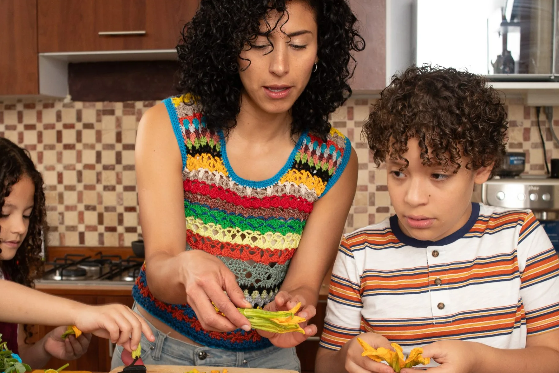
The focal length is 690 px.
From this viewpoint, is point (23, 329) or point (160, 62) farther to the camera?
point (160, 62)

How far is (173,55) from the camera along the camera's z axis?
10.1 ft

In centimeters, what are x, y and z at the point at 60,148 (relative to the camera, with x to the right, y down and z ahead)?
(-105, -18, 332)

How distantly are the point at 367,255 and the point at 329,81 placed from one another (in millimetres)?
431

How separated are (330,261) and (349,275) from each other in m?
0.08

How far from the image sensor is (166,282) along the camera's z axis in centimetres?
138

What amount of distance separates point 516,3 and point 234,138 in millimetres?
1554

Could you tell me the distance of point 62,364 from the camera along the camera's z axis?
262 centimetres

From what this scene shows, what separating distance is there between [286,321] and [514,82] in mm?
1922

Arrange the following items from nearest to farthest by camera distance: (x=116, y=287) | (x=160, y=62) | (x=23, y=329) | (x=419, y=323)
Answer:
(x=419, y=323) → (x=23, y=329) → (x=116, y=287) → (x=160, y=62)

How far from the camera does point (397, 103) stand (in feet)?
4.88

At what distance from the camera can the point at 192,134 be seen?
1604mm

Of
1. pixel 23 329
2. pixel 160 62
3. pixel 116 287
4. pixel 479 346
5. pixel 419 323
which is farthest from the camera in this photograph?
pixel 160 62

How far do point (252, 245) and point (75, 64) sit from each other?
6.62ft

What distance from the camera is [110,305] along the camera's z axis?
50.2 inches

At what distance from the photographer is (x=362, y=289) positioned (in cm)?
159

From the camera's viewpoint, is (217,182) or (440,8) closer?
(217,182)

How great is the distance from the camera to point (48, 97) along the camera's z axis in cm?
324

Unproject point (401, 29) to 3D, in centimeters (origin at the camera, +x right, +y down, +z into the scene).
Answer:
(54, -69, 307)

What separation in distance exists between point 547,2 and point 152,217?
189 cm

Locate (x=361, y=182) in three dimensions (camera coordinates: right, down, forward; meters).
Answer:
(0.38, -0.02, 3.17)

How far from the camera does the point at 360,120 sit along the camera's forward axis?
315 centimetres

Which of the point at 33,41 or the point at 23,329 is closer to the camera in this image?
the point at 23,329
